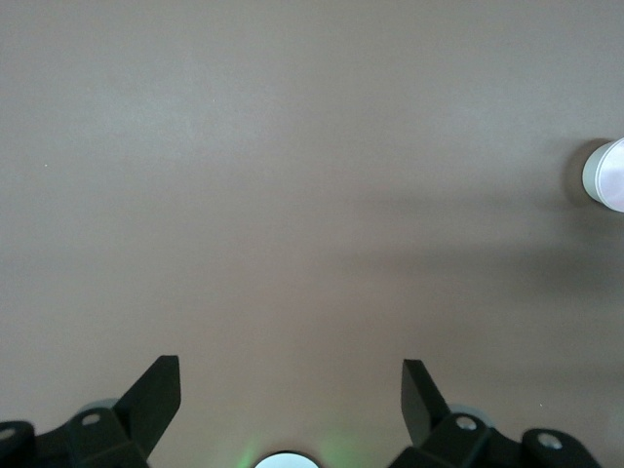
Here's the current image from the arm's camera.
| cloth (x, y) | Not in frame. |
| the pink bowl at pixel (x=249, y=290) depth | Not in view. |
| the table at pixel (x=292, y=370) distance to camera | 0.664 meters. |
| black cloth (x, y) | Black cloth not found. |
